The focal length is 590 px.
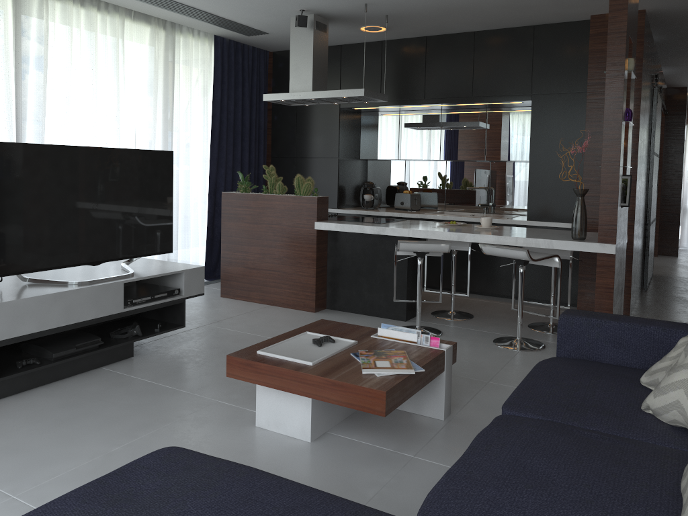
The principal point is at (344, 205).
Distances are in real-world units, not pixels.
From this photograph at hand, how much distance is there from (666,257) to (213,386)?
7.90 metres

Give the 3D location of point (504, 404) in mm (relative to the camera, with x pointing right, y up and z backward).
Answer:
(620, -773, -2297)

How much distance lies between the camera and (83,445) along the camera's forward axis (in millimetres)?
2500

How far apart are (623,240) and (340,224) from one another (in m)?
2.06

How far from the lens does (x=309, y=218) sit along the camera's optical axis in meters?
4.92

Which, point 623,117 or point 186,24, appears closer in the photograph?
point 623,117

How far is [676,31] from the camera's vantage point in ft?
18.1

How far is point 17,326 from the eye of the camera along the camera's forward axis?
117 inches

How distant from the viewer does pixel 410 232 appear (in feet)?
14.5

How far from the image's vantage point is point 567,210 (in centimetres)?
533

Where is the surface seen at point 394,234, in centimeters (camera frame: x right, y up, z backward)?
(38, -23, -449)

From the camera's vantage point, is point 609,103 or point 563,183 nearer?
point 609,103

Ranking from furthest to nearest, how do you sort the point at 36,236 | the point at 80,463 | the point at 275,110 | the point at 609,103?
the point at 275,110, the point at 609,103, the point at 36,236, the point at 80,463

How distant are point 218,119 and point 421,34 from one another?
2261mm

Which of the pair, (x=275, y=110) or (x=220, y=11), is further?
(x=275, y=110)

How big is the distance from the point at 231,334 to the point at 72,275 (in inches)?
45.5

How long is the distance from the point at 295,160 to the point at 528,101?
264 centimetres

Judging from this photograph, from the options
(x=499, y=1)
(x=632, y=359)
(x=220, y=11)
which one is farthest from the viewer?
(x=220, y=11)

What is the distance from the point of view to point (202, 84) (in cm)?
612

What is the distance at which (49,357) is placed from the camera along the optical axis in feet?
10.4

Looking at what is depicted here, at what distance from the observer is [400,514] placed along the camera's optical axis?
80.8 inches

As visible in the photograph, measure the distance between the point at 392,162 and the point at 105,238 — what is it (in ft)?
12.9

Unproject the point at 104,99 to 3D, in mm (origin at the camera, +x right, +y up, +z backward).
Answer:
(-2063, 907, -5111)
